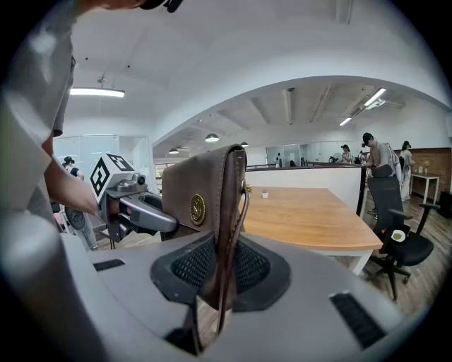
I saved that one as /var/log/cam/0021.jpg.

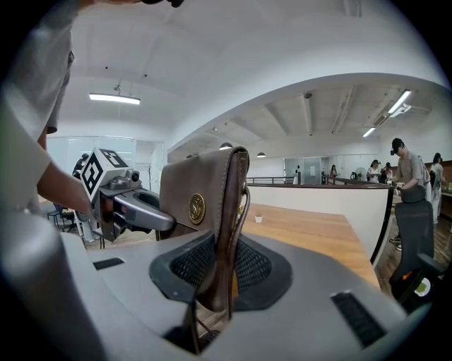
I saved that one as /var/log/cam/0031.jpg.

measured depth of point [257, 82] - 3.9 ft
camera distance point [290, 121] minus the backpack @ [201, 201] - 12.8 ft
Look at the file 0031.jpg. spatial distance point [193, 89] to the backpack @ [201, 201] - 11.2 ft
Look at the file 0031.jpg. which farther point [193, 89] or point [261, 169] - point [261, 169]
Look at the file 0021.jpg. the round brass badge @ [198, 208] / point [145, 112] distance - 13.6 ft
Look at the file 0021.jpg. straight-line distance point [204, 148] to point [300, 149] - 19.9 ft
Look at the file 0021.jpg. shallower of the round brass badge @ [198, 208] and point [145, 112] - the round brass badge @ [198, 208]
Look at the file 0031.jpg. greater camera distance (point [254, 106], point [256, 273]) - point [254, 106]
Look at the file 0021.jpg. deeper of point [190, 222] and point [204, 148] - point [204, 148]
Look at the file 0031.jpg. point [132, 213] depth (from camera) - 0.4 ft
